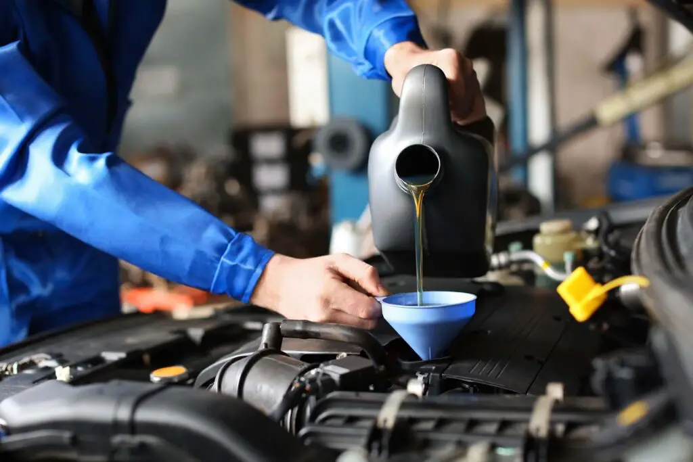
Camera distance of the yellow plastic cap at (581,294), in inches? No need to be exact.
around 48in
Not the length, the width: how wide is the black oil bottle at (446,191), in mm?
around 166mm
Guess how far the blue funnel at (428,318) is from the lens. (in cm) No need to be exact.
around 131cm
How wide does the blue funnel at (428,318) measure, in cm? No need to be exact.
around 10cm
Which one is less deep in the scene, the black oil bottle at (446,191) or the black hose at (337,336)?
the black hose
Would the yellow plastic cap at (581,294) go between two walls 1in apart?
no
